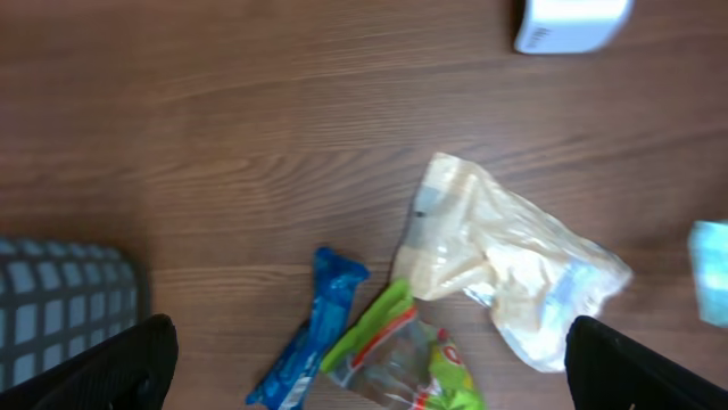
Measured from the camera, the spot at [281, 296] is 409 millimeters away.
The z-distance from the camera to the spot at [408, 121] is 413 millimeters.
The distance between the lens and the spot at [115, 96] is 453 millimeters.
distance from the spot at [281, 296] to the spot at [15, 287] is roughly 220 millimeters
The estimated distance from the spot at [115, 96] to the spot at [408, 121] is 363 millimeters.
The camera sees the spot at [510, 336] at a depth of 348 millimeters.
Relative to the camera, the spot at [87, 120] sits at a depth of 454 millimeters.
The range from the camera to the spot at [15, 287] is 252 millimeters.
